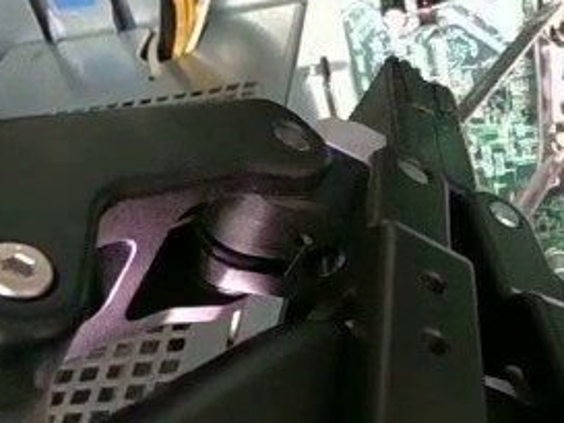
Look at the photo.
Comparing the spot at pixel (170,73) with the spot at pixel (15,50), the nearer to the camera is the spot at pixel (170,73).
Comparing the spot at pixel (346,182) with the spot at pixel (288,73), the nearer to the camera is the spot at pixel (346,182).
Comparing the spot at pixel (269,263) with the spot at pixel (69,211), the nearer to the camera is the spot at pixel (69,211).
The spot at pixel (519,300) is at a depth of 10.1cm.
